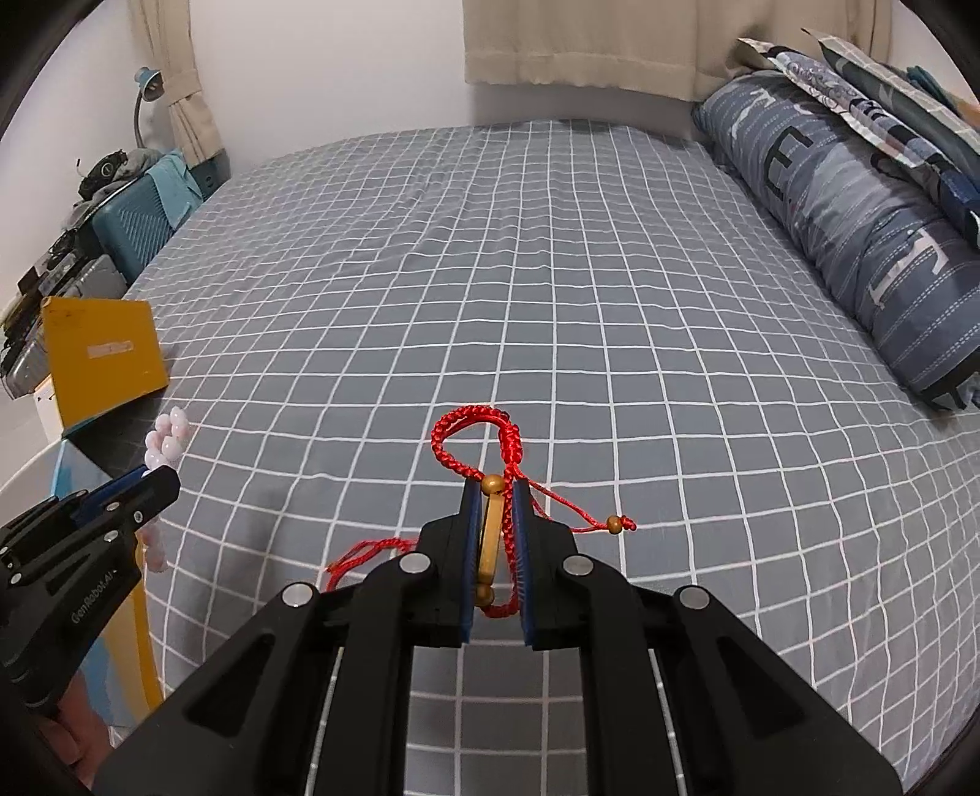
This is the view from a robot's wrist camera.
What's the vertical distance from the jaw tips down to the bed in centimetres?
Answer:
11.6 cm
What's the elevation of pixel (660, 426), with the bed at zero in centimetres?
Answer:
0.0 cm
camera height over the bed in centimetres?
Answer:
23.8 cm
